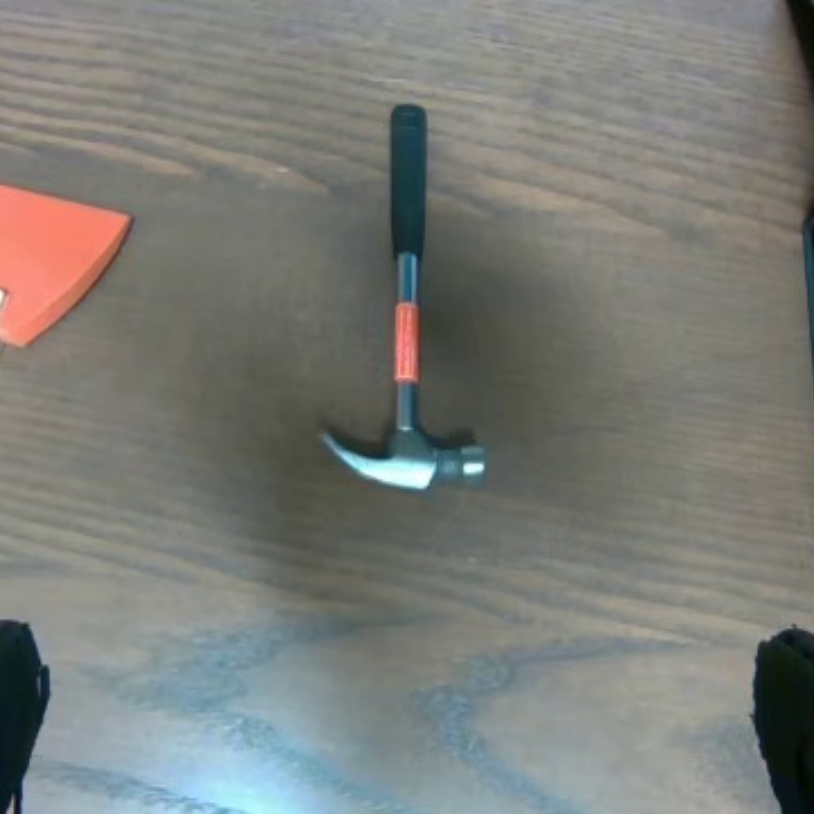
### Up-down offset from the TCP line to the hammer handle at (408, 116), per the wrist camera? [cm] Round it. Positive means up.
+4

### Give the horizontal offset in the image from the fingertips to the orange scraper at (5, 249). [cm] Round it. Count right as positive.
-17

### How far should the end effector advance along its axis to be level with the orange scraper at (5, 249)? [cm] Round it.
24

